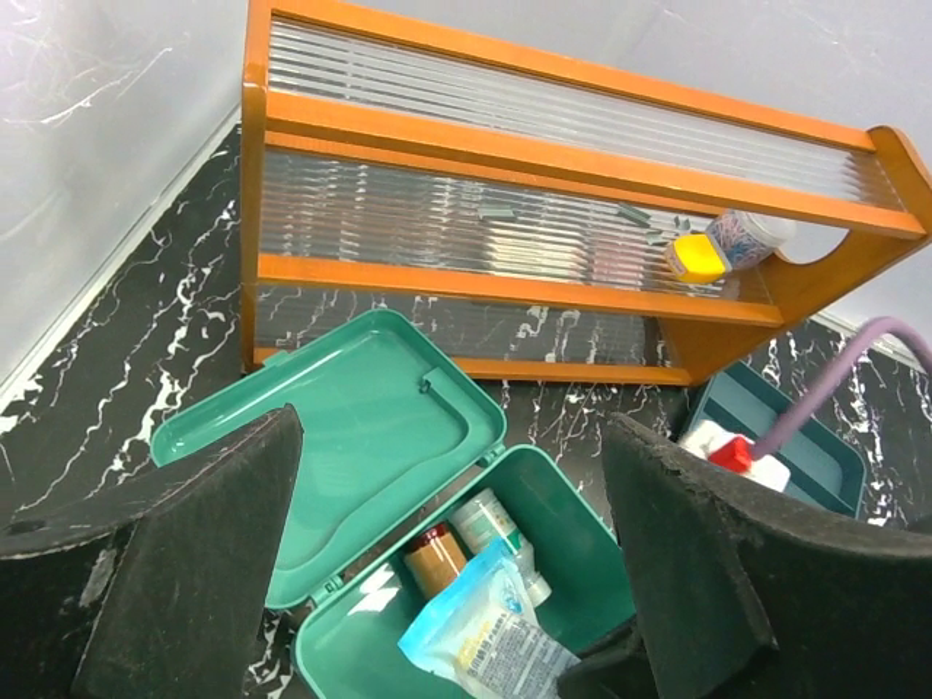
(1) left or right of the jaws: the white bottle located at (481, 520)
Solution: right
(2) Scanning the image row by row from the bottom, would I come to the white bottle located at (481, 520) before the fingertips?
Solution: yes
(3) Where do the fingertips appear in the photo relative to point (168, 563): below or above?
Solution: above
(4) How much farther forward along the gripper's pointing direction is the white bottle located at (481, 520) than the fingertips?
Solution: 11.4 centimeters
